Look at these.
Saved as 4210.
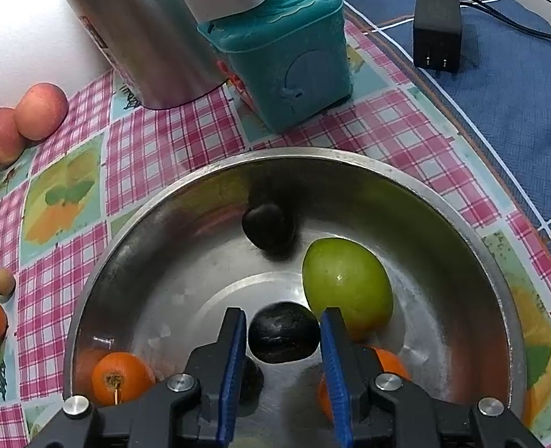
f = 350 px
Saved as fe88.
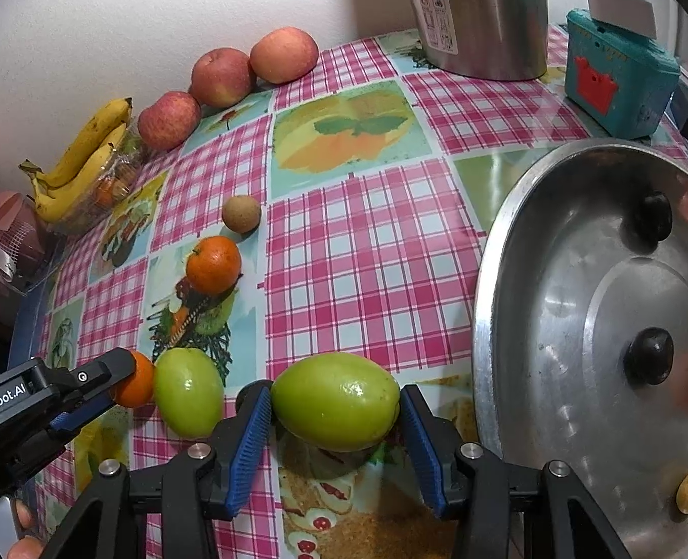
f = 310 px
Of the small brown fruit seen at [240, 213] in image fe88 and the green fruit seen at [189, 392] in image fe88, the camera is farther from the small brown fruit.
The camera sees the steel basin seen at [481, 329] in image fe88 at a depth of 0.102 m.
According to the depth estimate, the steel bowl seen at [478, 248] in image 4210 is 0.132 m from the camera.
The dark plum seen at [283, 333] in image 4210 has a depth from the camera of 0.111 m.
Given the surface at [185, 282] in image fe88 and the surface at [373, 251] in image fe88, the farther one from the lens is the surface at [185, 282] in image fe88.
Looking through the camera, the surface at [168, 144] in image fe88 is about 0.304 m away.
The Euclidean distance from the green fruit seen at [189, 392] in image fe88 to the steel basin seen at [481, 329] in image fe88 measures 0.132 m.
